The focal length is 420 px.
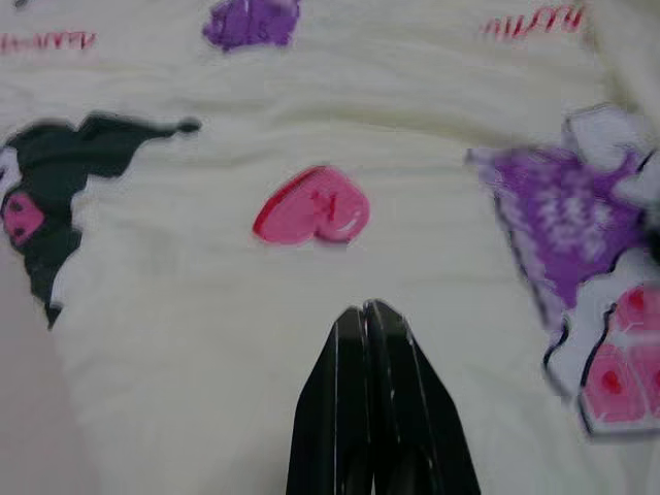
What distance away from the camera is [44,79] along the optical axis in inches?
16.42

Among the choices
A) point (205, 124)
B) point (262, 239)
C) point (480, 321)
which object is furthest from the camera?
point (205, 124)

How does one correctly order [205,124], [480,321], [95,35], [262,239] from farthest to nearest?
[95,35] > [205,124] > [262,239] > [480,321]

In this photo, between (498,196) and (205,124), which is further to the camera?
(205,124)

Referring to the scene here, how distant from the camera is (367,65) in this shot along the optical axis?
34.9 centimetres

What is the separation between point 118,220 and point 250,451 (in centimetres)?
18.0

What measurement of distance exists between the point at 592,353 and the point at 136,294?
0.243 m

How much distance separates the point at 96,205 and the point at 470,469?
299 millimetres

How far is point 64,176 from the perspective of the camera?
0.994ft

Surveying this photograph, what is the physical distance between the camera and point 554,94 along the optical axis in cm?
28.8

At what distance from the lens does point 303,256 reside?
0.809ft

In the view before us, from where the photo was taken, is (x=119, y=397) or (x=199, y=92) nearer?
(x=119, y=397)

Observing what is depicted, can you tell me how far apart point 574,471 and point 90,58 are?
0.531 metres

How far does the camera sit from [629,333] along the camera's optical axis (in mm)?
202

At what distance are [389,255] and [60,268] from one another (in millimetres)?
207

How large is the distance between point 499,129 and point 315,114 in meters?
0.135

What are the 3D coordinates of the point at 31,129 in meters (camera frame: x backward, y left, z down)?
(-0.342, 0.252, -0.096)

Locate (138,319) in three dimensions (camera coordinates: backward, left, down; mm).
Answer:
(-232, 110, 41)

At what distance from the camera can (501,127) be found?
28.0cm

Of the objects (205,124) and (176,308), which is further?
(205,124)

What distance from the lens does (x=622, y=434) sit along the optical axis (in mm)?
179

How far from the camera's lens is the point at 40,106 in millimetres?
379

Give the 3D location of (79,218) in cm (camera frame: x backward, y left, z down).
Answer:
(-28.4, 17.6, -1.9)
